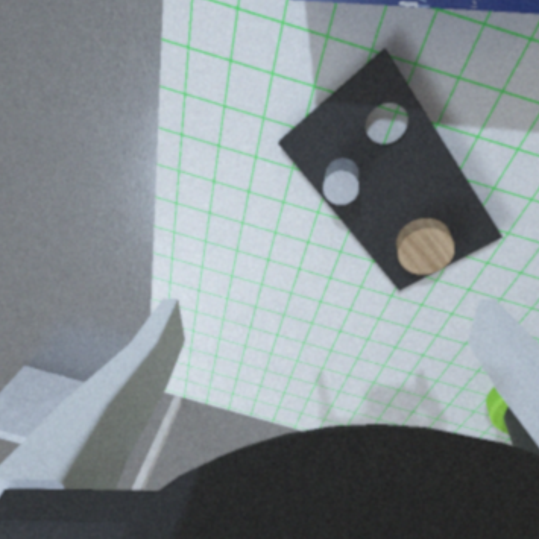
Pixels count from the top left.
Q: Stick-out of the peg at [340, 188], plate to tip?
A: 0.03 m
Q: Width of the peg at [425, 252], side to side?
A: 0.04 m
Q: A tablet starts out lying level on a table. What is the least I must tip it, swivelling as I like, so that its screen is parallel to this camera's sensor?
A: 36 degrees
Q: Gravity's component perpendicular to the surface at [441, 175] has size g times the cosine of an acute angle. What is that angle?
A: 0 degrees
